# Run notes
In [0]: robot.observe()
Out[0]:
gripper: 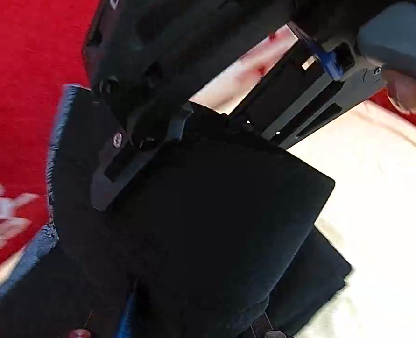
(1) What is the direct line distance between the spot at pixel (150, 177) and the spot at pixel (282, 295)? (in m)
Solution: 0.121m
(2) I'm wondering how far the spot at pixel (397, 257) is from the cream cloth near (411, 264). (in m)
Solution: 0.019m
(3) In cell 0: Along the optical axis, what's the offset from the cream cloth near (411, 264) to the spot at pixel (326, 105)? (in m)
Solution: -0.121m
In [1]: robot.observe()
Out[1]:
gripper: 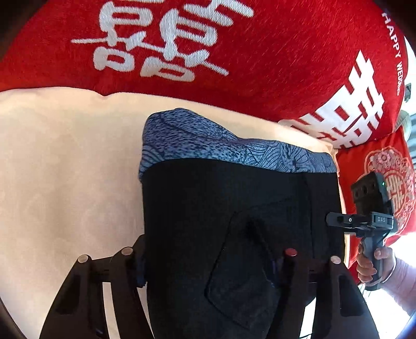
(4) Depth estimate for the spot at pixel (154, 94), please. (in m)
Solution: 0.190m
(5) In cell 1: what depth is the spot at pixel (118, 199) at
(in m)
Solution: 0.150m
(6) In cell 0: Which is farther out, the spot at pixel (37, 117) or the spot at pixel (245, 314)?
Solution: the spot at pixel (37, 117)
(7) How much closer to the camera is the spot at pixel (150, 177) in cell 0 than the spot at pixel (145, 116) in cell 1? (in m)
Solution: 0.086m
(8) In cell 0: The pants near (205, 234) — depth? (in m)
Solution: 0.088m
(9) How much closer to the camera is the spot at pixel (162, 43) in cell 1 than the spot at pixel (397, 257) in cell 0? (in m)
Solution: 0.110m
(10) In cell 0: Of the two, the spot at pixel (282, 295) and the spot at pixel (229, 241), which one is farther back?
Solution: the spot at pixel (282, 295)
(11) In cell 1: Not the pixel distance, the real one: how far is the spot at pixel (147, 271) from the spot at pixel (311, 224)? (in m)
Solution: 0.171m
